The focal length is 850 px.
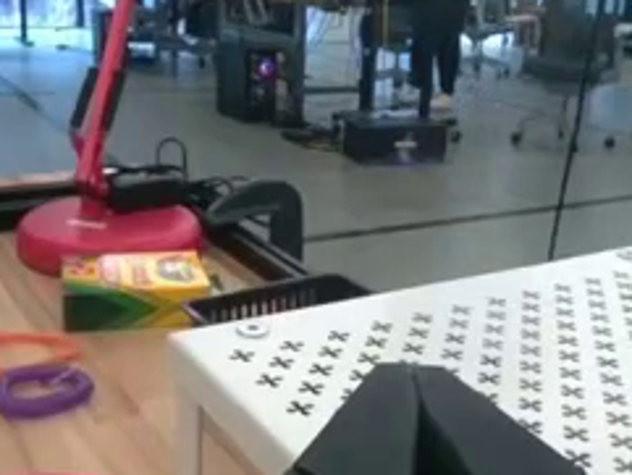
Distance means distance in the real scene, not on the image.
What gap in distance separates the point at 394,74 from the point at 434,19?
34.5 cm

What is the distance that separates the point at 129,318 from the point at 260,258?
133 mm

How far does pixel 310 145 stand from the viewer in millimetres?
4133

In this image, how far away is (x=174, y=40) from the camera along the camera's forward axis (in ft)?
14.959

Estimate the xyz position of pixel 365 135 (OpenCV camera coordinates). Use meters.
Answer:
(0.245, -0.492, 4.103)

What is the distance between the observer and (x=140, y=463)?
41.0cm

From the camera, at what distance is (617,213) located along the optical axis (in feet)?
11.084

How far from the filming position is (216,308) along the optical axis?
0.558 metres

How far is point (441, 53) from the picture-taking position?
418.9 cm

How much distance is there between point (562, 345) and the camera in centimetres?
24.6

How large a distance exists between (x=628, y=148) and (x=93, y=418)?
13.541 feet

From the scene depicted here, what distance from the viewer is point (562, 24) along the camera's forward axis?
442.4cm

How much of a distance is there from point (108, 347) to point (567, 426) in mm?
371

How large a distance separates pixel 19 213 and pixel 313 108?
147.92 inches

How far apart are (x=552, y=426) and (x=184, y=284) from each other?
39.7 centimetres

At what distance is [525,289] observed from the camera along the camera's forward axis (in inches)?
11.31

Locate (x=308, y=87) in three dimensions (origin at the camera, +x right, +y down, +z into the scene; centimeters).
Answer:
(-3.6, -78.3, 447.6)

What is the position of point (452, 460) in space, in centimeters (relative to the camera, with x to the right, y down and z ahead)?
(1.3, 2.1, 7.9)
